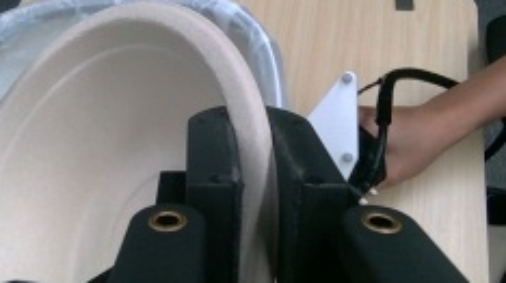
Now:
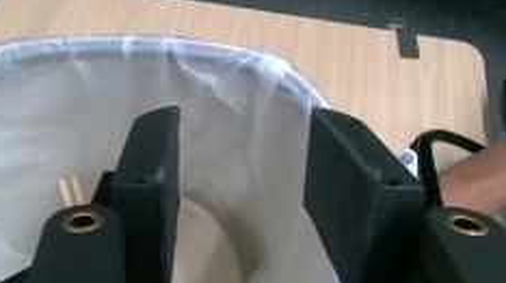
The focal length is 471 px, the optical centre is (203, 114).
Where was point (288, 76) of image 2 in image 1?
[238, 15]
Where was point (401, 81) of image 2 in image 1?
[395, 31]
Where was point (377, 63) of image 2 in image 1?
[373, 17]
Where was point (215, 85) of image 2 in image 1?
hidden
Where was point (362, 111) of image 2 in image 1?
[357, 60]
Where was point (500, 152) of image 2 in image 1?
[468, 85]
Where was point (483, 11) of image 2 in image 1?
out of view
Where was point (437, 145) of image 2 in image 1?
[426, 87]
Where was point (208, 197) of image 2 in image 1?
hidden
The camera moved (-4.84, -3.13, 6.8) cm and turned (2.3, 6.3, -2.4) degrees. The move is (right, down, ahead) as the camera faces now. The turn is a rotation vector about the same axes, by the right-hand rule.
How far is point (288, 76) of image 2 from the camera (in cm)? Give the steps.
Match in image 1: (238, 15)
Lens distortion: small
Without the rotation = (238, 15) rotated by (-2.3, -6.3, 2.4) degrees = (190, 35)
Disparity in x = 190 - 288 = -98 px
Pixels from centre = 190 - 203 = -13 px
Depth = (focal length × move right - pixels from centre × move ahead) / disparity = (471 × (-4.84) - (-13) × 6.8) / (-98) = (-2279.64 - (-88.4)) / (-98) = -2191.24 / (-98) = 22.4 cm
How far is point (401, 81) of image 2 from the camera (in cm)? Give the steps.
Match in image 1: (395, 31)
Lens distortion: small
Without the rotation = (395, 31) rotated by (-2.3, -6.3, 2.4) degrees = (339, 60)
Disparity in x = 339 - 401 = -62 px
Pixels from centre = 339 - 203 = 136 px
Depth = (focal length × move right - pixels from centre × move ahead) / disparity = (471 × (-4.84) - 136 × 6.8) / (-62) = (-2279.64 - 924.8) / (-62) = -3204.44 / (-62) = 51.7 cm
